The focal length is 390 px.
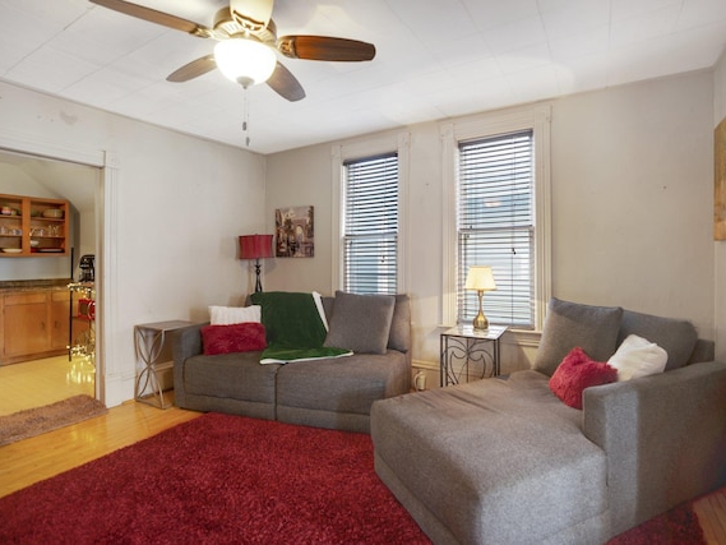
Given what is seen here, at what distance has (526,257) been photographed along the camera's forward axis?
10.2ft

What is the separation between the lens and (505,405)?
6.54ft

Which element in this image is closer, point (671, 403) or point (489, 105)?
point (671, 403)

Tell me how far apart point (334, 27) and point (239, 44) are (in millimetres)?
583

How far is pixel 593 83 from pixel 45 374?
5.76m

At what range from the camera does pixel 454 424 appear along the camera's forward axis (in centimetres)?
177

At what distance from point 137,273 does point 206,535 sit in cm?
245

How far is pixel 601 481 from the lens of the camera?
154 centimetres

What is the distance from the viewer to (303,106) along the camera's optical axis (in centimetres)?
312

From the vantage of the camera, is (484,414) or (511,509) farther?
(484,414)

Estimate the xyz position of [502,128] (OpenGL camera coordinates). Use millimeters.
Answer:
(1132, 1170, -3138)

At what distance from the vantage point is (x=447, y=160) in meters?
3.38

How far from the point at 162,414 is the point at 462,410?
2.47 meters

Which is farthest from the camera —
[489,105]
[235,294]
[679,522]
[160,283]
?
[235,294]

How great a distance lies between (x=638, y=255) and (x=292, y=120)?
9.55 ft

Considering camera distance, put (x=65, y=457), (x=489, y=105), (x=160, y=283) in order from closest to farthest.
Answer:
(x=65, y=457)
(x=489, y=105)
(x=160, y=283)

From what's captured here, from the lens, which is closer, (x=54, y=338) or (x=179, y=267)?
(x=179, y=267)

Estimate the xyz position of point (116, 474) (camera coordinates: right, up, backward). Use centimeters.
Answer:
(-138, -113, -222)

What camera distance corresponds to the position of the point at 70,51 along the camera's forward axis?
2.32 metres

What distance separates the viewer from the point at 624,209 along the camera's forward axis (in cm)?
271

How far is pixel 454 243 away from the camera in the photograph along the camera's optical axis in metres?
3.36

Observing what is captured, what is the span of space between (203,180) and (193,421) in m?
2.33

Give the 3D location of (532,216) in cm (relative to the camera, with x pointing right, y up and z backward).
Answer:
(136, 45, -308)
